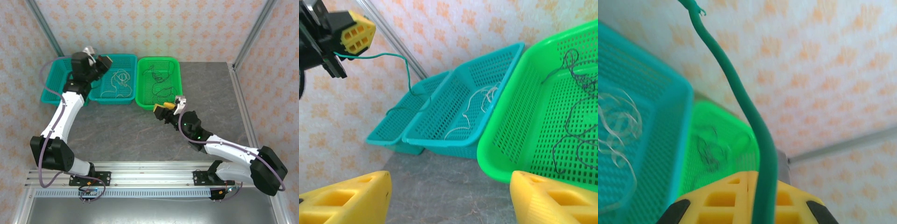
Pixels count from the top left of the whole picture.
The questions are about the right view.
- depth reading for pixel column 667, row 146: 352 mm
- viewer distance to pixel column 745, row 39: 392 mm
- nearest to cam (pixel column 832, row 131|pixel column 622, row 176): pixel column 622, row 176
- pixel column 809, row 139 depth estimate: 797 mm
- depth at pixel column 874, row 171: 717 mm
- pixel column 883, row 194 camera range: 671 mm
